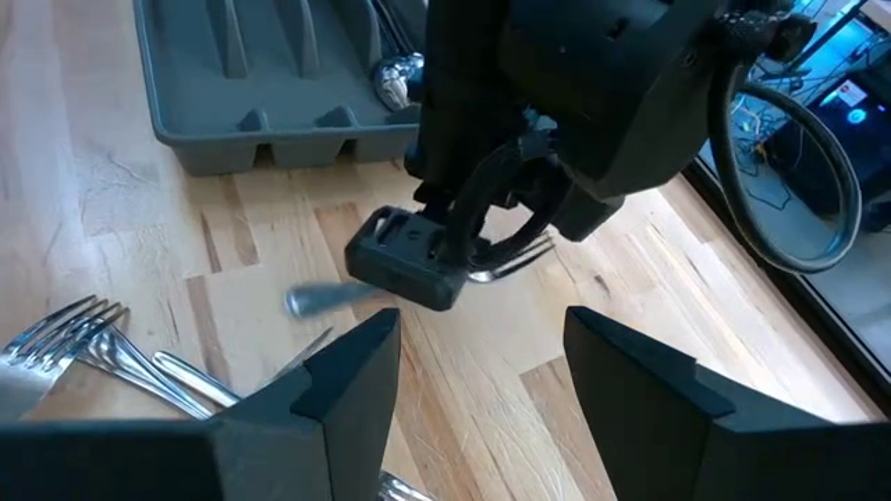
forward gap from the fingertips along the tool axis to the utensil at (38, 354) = 9.1 centimeters
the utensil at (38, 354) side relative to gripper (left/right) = Left
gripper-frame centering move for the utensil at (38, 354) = Left: 21.1 centimeters; down: 6.8 centimeters
